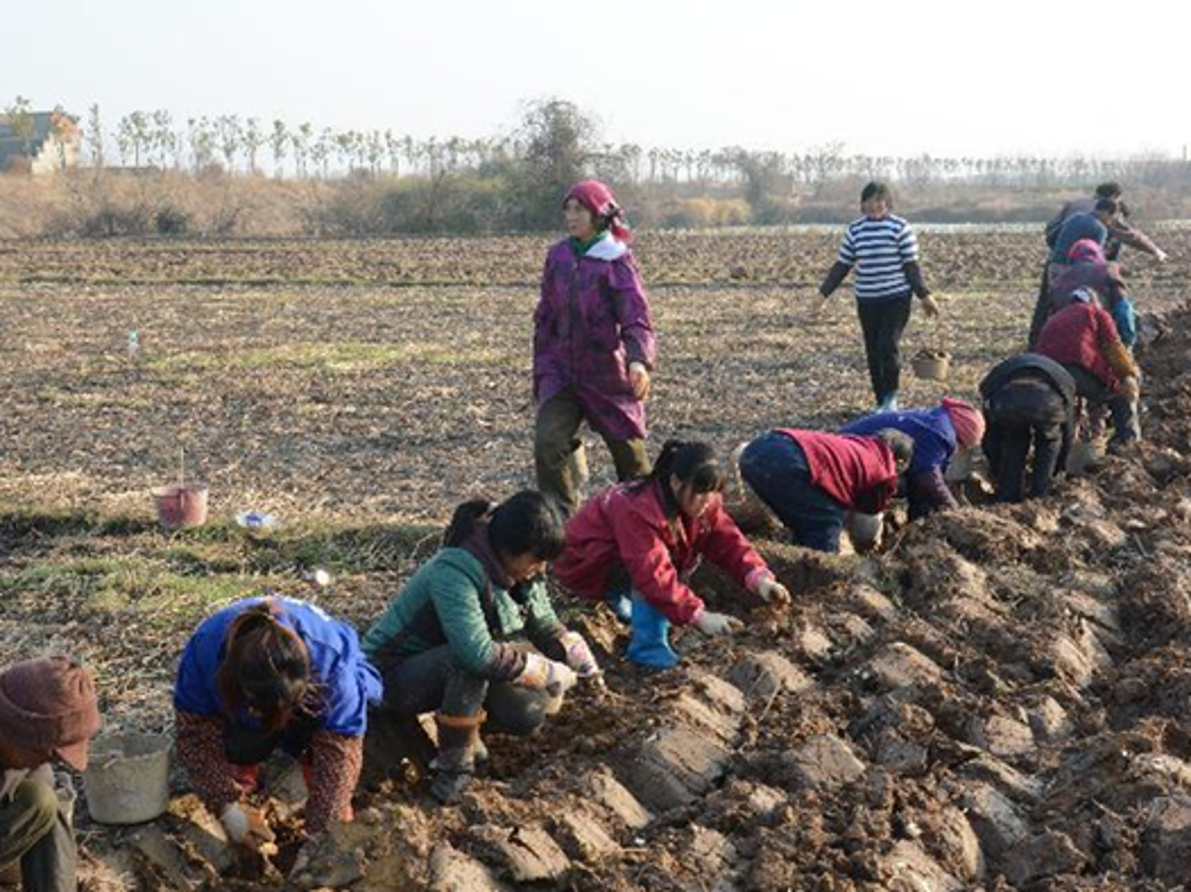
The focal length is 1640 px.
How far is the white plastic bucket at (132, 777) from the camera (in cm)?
453.1
